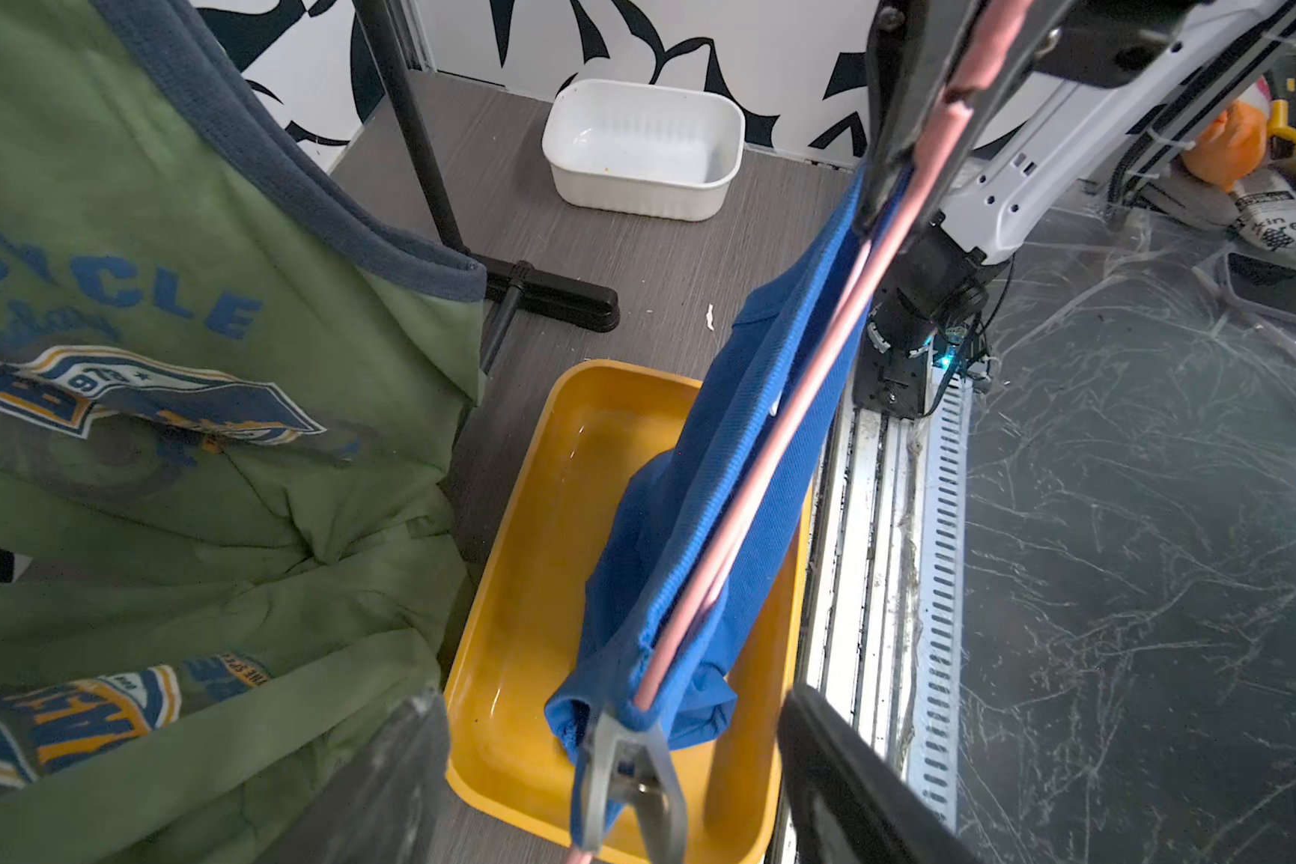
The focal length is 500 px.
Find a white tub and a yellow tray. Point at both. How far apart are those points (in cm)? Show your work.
White tub: at (643, 147), depth ≈ 70.8 cm
Yellow tray: at (618, 406), depth ≈ 52.6 cm
Offset across the image ≈ 35.2 cm
Depth offset = 70.8 - 52.6 = 18.2 cm
Straight-line distance = √(offset across the image² + depth offset²) = √(35.2² + 18.2²) = 39.6 cm
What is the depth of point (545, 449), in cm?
47.7
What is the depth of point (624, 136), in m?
0.708
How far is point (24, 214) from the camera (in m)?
0.178
